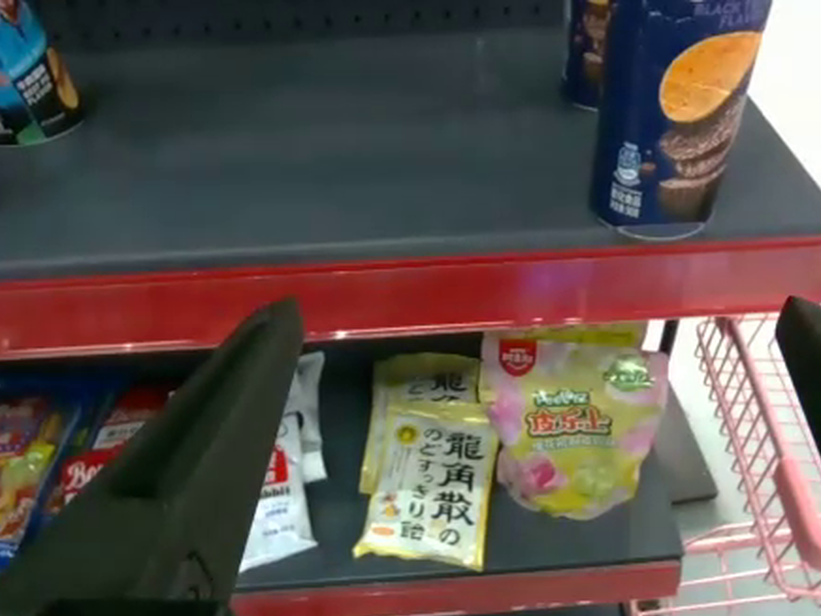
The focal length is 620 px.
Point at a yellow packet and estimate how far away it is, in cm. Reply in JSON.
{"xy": [426, 517], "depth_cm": 64.2}
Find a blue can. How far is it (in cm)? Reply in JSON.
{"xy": [682, 48], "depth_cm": 24.1}
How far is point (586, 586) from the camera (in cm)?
63.5
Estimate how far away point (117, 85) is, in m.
0.463
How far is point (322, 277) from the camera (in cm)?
30.5
